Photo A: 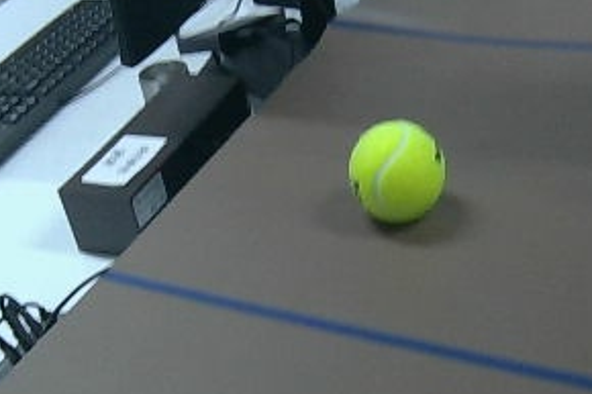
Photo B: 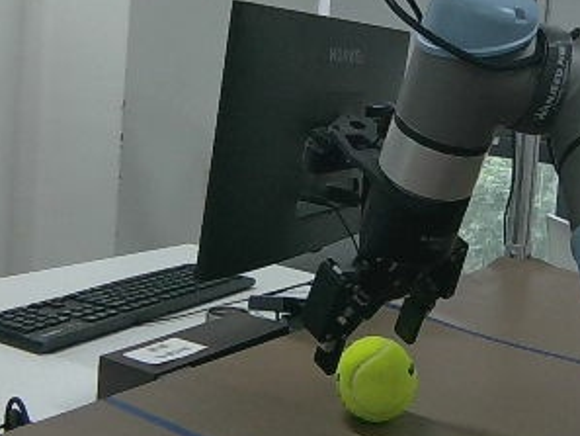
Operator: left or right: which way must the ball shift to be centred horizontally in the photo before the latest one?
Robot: left
